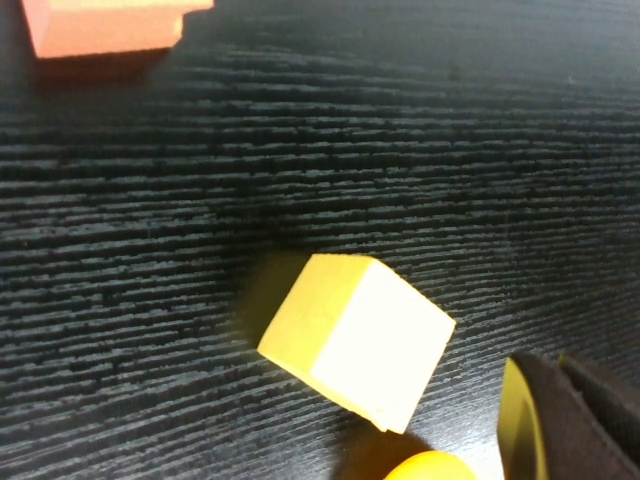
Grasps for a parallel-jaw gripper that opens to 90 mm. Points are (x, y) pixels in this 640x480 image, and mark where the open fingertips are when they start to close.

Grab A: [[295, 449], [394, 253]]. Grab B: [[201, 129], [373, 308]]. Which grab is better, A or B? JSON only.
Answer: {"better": "A", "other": "finger_hits_object"}

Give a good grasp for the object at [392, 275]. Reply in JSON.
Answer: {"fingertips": [[239, 247], [424, 400]]}

